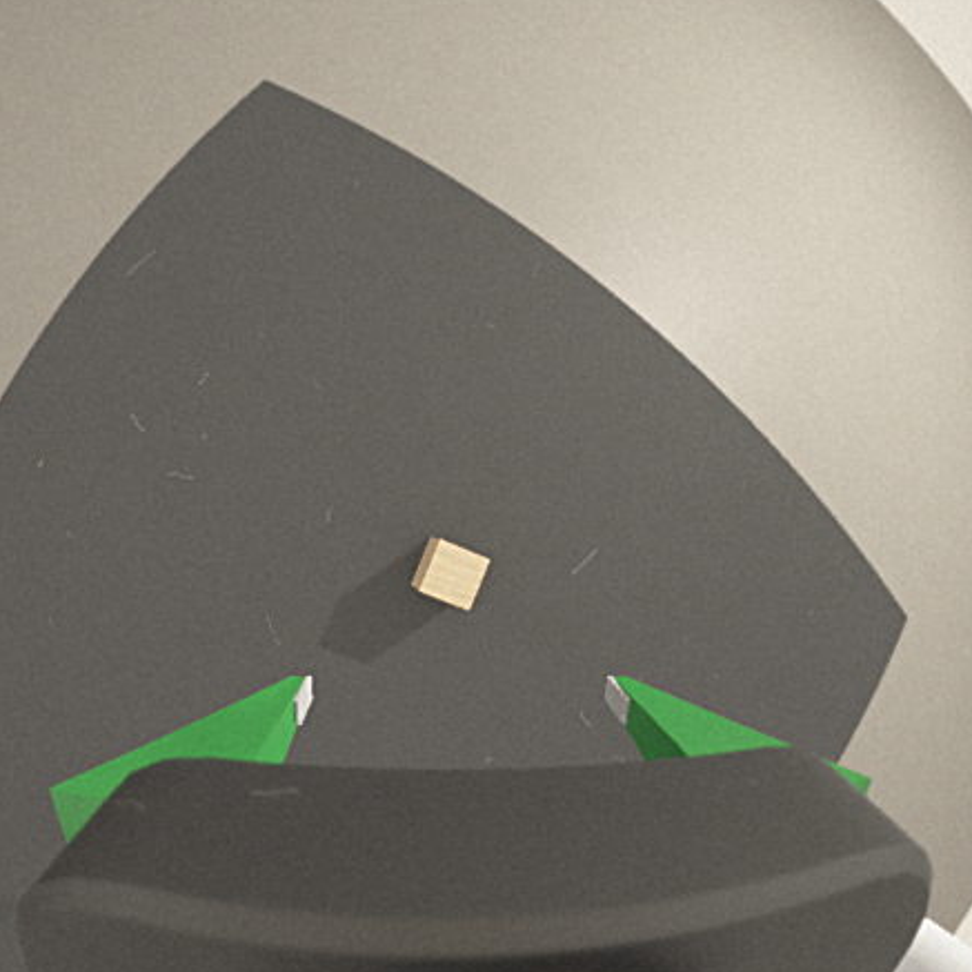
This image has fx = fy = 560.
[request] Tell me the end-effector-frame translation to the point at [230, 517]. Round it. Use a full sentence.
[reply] Reaching the point at [230, 517] means the fingers travel 10 centimetres left, 3 centimetres up and 13 centimetres forward.
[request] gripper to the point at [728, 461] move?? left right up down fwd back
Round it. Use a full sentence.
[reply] To touch the point at [728, 461], the robot must shift its gripper 17 centimetres right, 6 centimetres up and 18 centimetres forward.
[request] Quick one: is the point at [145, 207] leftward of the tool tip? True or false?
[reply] True
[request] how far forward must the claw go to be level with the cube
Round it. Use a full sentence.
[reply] The forward distance from the fingertips along the tool axis to the cube is 12 centimetres.
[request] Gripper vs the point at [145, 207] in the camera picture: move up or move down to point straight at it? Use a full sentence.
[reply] To be aimed dead at the point at [145, 207], I should move in my camera view up.
